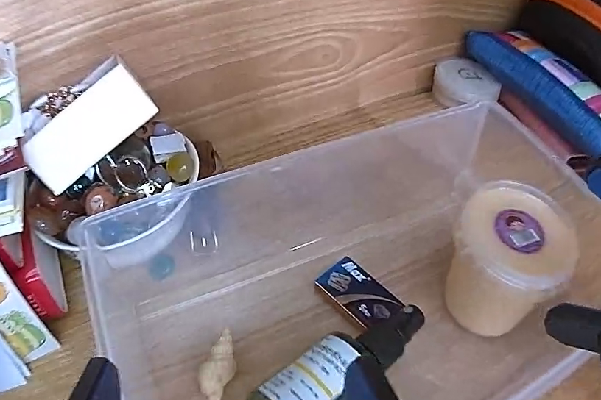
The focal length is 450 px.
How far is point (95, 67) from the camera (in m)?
0.263
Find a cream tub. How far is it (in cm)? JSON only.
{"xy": [507, 254], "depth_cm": 18.4}
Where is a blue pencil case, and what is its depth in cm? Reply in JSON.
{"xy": [566, 100], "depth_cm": 27.4}
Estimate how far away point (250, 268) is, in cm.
27.5
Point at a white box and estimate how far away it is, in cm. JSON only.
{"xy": [88, 129], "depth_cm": 21.7}
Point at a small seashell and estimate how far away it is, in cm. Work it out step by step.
Pixel: (218, 368)
Opposite edges: (203, 395), (232, 342)
Apparent span = √((232 - 203)² + (395 - 342)²) = 60 px
Real span ≈ 3.1 cm
Depth = focal length · real span / apparent span = 450 · 3.1 / 60 = 23.2 cm
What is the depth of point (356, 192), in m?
0.261
